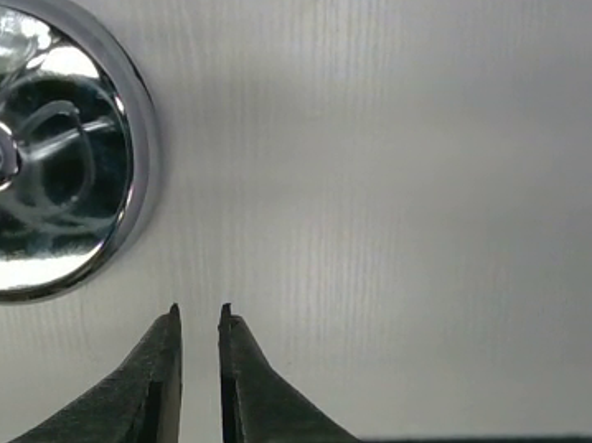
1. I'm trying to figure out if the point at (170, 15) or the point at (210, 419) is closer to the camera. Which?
the point at (170, 15)
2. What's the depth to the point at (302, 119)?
11.7 inches
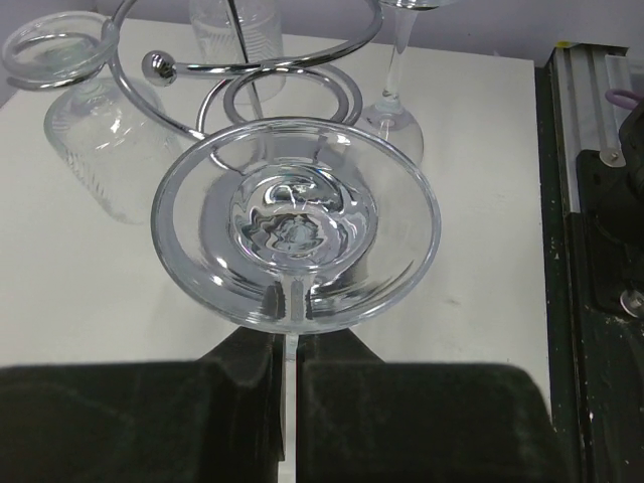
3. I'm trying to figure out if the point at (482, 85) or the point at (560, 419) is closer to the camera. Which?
the point at (560, 419)
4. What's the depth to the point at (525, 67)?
21.1 inches
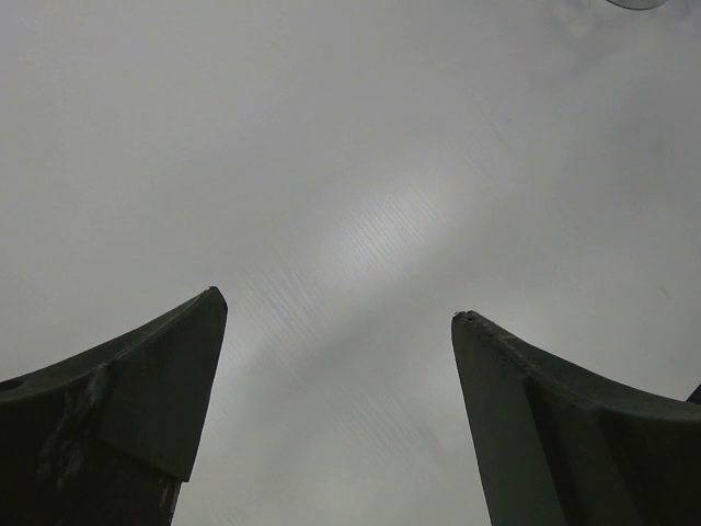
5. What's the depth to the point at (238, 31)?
16.0 inches
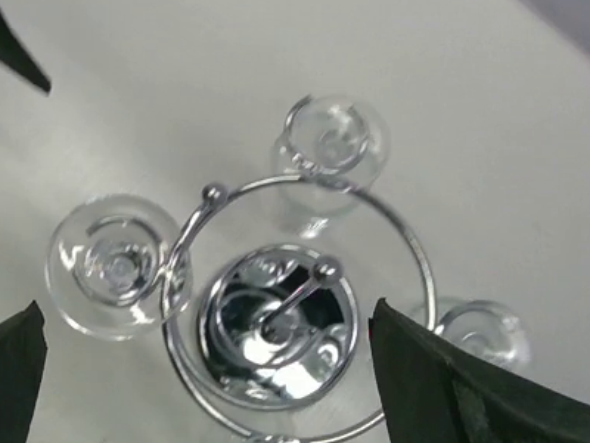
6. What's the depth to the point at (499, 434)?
3.2 inches
